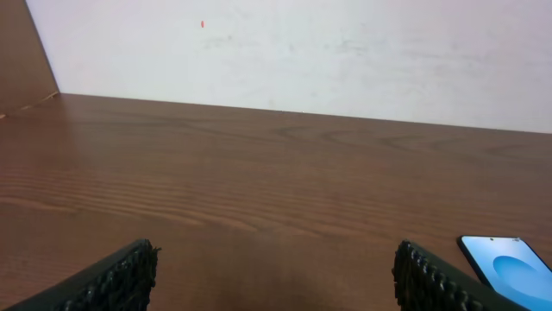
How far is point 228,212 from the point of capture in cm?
34.9

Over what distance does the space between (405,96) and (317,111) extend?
18.7 cm

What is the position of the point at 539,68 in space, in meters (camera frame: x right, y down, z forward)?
(0.507, -0.169, 0.538)

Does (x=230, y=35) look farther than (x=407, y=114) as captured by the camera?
No

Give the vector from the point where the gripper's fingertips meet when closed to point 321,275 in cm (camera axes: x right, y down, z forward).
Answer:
(4.4, 8.6, 18.5)

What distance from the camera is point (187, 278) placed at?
10.63 inches

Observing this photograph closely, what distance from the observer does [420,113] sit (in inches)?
23.88

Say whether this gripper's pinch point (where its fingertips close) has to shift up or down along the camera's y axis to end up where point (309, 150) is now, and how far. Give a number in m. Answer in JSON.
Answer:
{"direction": "up", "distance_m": 0.043}

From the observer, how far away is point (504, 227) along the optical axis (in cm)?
34.9

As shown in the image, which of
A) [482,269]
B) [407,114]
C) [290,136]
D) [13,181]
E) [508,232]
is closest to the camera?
[482,269]

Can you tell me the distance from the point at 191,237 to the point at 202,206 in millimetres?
51

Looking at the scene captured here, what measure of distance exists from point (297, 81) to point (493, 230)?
1.384 ft

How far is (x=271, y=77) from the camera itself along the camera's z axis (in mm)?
600

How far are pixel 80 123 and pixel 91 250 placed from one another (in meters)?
0.348

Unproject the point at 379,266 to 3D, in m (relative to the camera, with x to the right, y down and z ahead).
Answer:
(0.106, 0.116, 0.293)

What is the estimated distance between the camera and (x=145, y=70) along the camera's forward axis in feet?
2.037

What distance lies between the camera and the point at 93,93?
0.661m

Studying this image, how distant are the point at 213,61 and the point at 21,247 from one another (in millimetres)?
445

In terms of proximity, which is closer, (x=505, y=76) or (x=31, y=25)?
(x=505, y=76)

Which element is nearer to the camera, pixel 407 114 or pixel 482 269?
pixel 482 269

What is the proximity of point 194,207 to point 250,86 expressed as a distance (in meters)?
0.343

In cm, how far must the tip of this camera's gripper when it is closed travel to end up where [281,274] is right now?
20.3

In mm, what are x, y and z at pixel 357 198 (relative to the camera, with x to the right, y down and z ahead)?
(109, 58, 384)

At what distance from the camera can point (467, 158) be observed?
0.491 m

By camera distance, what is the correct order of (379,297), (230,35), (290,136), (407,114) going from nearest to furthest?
(379,297)
(290,136)
(230,35)
(407,114)

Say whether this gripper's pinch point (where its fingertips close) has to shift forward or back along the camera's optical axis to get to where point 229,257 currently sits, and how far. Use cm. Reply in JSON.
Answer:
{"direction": "forward", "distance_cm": 19.8}

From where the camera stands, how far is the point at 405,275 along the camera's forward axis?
0.088 m
